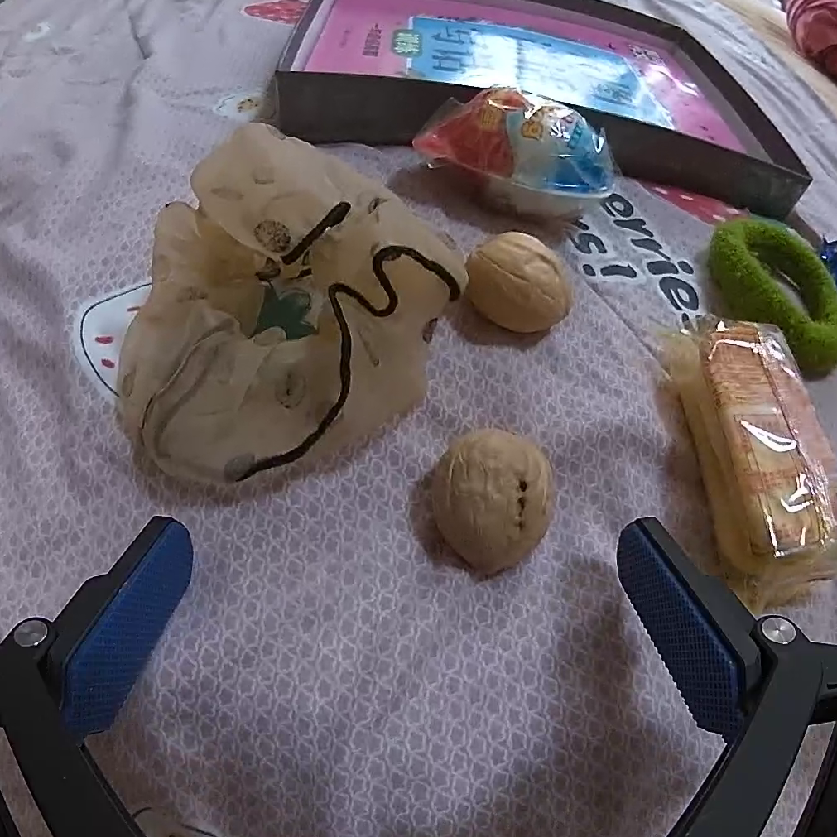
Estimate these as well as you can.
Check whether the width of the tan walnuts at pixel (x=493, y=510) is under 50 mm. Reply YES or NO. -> YES.
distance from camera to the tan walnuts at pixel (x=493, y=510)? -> About 4.3 in from the camera.
